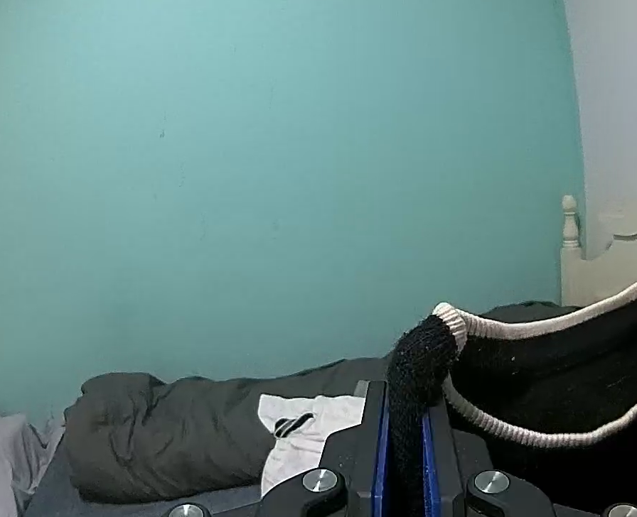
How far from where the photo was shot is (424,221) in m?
1.417

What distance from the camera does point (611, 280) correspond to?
1.249 meters

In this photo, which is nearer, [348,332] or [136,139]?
[136,139]

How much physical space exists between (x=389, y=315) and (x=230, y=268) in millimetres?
543

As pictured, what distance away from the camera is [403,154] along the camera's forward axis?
1372 mm

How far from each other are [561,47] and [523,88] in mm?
287

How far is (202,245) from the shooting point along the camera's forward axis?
1.322m

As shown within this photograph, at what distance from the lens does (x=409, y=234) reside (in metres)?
1.417

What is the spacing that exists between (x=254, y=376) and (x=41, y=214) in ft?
2.936

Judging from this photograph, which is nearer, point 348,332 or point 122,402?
point 122,402

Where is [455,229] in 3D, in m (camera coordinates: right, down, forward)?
(0.460, -0.100, 1.435)

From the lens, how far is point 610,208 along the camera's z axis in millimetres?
1288

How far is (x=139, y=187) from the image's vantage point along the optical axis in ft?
4.151

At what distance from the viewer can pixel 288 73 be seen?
1.281 m

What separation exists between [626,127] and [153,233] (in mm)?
1569

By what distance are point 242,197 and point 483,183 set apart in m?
0.805

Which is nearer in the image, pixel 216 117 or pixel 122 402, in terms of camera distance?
pixel 122 402

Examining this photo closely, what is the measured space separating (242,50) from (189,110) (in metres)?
0.242

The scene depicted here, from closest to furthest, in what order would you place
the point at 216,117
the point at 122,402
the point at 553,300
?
1. the point at 122,402
2. the point at 216,117
3. the point at 553,300

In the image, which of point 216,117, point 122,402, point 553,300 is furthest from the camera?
point 553,300

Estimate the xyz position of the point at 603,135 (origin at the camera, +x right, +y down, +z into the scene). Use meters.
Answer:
(0.992, -0.463, 1.286)

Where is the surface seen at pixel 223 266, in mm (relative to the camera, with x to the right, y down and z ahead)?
(-295, 23, 1342)

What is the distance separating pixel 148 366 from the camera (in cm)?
134.1
